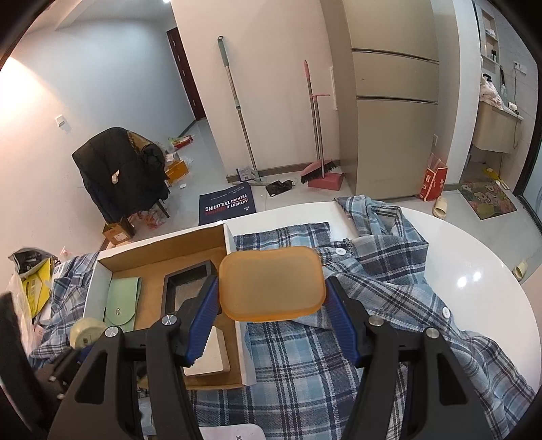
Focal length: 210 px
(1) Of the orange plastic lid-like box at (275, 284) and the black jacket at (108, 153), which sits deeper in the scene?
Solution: That's the black jacket.
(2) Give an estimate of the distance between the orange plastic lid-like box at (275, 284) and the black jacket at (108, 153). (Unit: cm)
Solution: I'd say 145.2cm.
